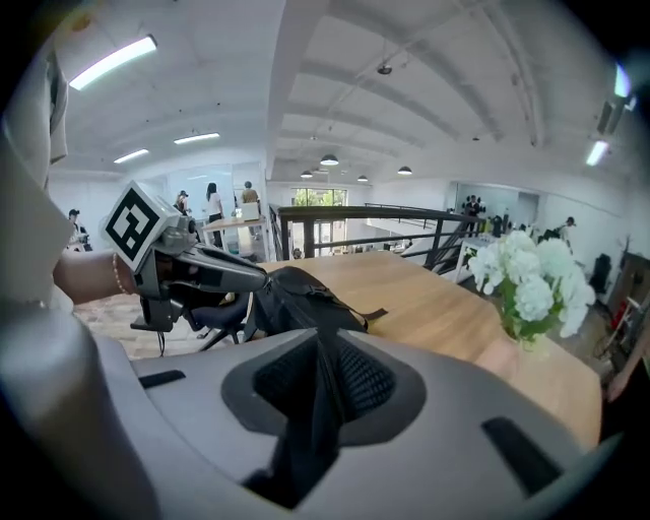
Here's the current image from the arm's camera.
Let me know the depth of the bag. Answer in a sentence. (Use absent if it's out of view.)
Answer: The bag appears at a camera distance of 0.26 meters.
